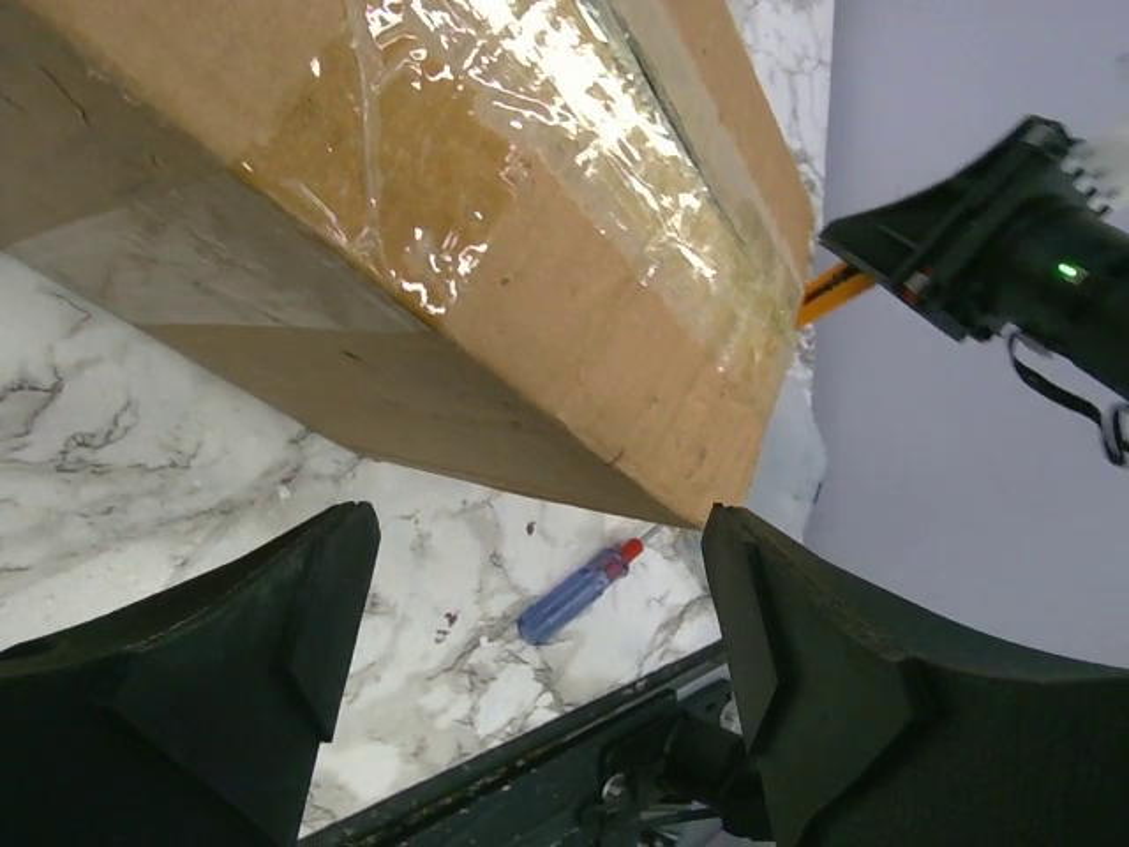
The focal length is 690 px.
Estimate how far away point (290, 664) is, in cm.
10.5
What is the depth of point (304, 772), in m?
0.111
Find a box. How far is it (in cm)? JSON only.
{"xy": [530, 265], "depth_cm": 14.3}
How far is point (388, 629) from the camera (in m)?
0.375
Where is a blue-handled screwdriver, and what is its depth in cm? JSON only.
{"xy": [575, 597], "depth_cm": 46.9}
